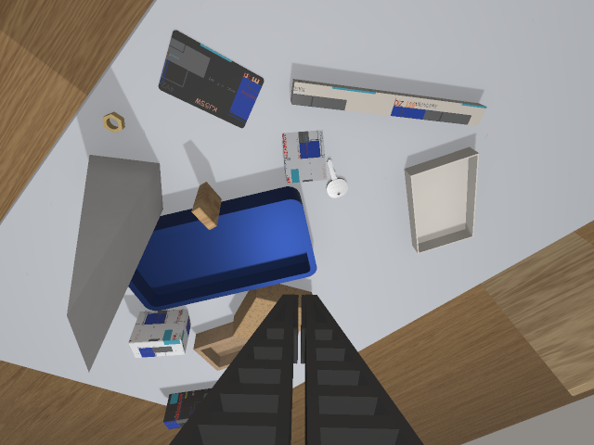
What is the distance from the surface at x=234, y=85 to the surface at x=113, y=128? 12.5 cm.
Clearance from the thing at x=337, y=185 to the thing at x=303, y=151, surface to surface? 0.5 cm.
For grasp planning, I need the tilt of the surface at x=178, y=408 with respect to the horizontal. 90 degrees.
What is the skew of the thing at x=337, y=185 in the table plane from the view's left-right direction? 72 degrees.
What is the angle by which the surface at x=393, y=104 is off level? 0 degrees.
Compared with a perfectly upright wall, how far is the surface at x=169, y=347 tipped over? 90 degrees.
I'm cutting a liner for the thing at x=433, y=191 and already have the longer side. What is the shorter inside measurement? 7.6 cm.
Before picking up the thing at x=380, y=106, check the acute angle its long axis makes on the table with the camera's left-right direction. 8 degrees.
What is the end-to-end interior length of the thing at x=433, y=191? 13.0 cm.
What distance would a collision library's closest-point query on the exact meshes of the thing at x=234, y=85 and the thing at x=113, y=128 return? 4.8 cm.
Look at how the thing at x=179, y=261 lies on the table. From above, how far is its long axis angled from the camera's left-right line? 11 degrees.
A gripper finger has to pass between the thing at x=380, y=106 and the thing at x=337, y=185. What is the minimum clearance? 5.8 cm.
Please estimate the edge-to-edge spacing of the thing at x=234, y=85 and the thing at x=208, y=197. 7.4 cm.
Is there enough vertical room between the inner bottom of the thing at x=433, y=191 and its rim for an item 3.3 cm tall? Nope.
